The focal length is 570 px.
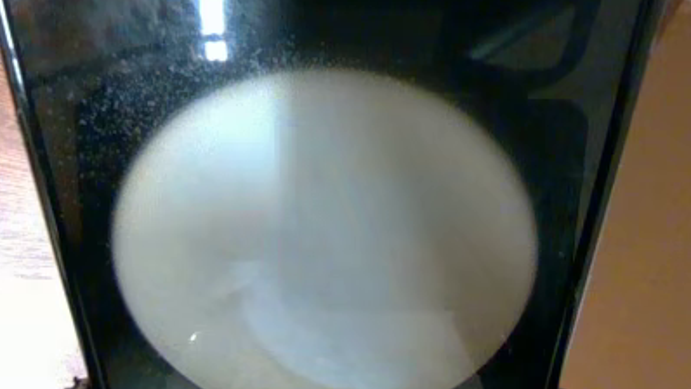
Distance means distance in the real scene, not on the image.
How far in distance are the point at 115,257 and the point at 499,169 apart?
0.169 feet

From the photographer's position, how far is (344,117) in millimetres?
68

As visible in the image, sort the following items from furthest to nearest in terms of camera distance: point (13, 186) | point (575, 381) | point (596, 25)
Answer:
1. point (575, 381)
2. point (13, 186)
3. point (596, 25)

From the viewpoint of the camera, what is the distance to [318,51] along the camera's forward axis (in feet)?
0.215

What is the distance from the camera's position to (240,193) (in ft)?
0.235

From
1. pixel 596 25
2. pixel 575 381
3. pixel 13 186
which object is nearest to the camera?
pixel 596 25

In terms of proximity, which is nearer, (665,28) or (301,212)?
(301,212)

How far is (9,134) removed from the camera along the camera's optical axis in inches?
11.47

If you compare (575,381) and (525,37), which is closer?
(525,37)

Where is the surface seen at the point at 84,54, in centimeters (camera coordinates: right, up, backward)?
(-3.0, 1.6, -6.5)

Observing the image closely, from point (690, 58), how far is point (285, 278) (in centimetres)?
96.0

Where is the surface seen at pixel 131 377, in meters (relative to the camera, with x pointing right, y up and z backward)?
(-0.033, -0.028, -0.084)

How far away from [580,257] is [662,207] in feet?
2.828

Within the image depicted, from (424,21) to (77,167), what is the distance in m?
0.046

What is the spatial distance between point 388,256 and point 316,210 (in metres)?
0.011

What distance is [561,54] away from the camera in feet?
0.210

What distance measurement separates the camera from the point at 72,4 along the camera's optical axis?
6.2cm

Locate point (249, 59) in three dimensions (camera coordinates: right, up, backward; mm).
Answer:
(-11, 15, -66)

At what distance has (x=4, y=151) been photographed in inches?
11.54

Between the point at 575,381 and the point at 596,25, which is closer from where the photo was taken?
the point at 596,25

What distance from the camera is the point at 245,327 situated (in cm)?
8.0

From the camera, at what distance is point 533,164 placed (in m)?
0.070

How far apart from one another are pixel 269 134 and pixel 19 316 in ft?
1.142
